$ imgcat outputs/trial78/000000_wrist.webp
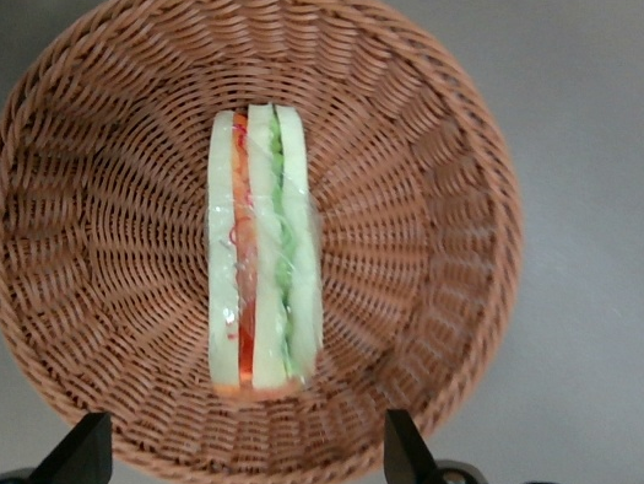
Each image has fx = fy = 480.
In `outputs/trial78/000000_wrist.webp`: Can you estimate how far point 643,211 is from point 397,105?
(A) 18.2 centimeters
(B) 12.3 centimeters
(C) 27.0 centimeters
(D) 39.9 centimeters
A

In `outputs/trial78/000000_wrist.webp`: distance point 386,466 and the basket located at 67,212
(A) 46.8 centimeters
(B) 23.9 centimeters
B

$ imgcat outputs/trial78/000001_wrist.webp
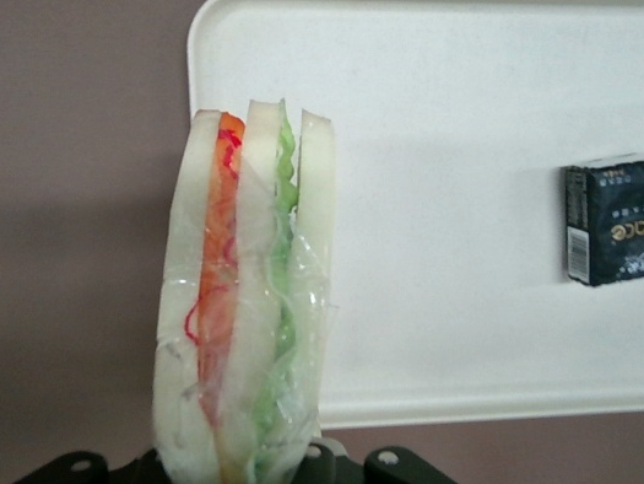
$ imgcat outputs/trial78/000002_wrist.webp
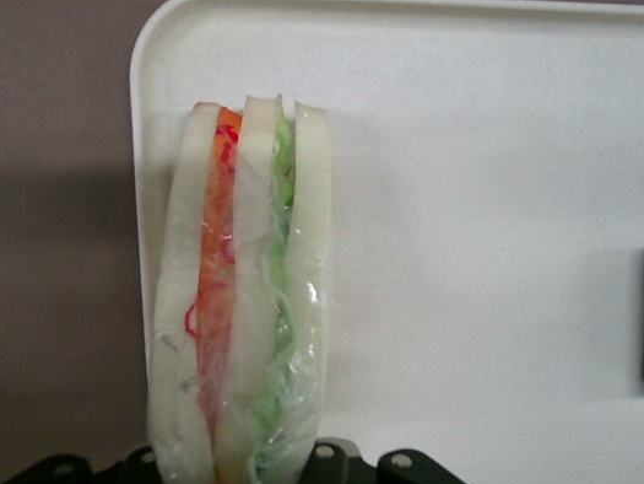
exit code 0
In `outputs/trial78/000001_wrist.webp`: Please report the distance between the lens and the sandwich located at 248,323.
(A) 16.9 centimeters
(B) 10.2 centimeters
B

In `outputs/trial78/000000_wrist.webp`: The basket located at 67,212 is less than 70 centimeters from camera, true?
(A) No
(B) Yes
B

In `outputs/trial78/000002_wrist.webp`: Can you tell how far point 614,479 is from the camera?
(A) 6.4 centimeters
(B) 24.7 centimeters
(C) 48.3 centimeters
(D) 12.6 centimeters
B

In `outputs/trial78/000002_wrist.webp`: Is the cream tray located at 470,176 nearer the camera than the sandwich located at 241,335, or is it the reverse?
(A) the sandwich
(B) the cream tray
A

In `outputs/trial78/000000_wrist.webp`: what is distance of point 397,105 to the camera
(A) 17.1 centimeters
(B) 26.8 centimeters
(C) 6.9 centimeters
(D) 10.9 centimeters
B

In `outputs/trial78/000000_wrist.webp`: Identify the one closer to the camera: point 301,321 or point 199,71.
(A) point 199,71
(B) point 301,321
B

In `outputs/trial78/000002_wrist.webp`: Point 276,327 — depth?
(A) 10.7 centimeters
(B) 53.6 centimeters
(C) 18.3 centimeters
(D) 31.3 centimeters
A

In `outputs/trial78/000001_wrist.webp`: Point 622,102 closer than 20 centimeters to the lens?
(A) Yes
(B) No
B

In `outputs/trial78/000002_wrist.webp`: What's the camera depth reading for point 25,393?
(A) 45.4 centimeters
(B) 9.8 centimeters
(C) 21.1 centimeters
C

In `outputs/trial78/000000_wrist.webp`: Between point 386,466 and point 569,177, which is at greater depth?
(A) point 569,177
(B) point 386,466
A

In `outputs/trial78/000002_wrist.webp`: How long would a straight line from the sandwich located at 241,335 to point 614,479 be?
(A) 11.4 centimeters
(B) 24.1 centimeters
B

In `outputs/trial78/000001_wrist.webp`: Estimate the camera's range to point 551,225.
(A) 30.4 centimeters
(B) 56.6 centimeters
A

